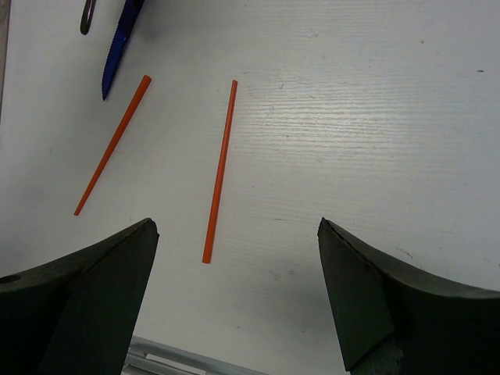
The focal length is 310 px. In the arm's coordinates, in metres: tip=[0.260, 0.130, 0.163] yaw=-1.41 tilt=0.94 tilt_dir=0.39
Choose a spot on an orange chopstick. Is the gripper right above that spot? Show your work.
Orange chopstick: pixel (146, 80)
Spot straight below the gripper: (291, 212)
Error right in the image ≈ -0.159 m
Error up in the image ≈ 0.142 m
Image right, in the arm's axes = (cos(yaw), sin(yaw)) = (cos(-1.41), sin(-1.41)) = (0.160, -0.987)
Image up, in the arm's axes = (-sin(yaw), cos(yaw)) = (0.987, 0.160)
Move = error right × image right + error up × image up = -0.159 × (0.160, -0.987) + 0.142 × (0.987, 0.160) = (0.115, 0.180) m
Goal = tip + move = (0.260, 0.130) + (0.115, 0.180) = (0.375, 0.310) m
Distance to move = √(0.115² + 0.180²) = 0.214 m
Lined up (within 0.02 m)? 0.214 ≥ 0.02, so no
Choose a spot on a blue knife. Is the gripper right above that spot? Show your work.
Blue knife: pixel (127, 19)
Spot straight below the gripper: (291, 212)
Error right in the image ≈ -0.181 m
Error up in the image ≈ 0.212 m
Image right, in the arm's axes = (cos(yaw), sin(yaw)) = (cos(-1.41), sin(-1.41)) = (0.160, -0.987)
Image up, in the arm's axes = (-sin(yaw), cos(yaw)) = (0.987, 0.160)
Move = error right × image right + error up × image up = -0.181 × (0.160, -0.987) + 0.212 × (0.987, 0.160) = (0.180, 0.213) m
Goal = tip + move = (0.260, 0.130) + (0.180, 0.213) = (0.440, 0.343) m
Distance to move = √(0.180² + 0.213²) = 0.279 m
Lined up (within 0.02 m)? 0.279 ≥ 0.02, so no
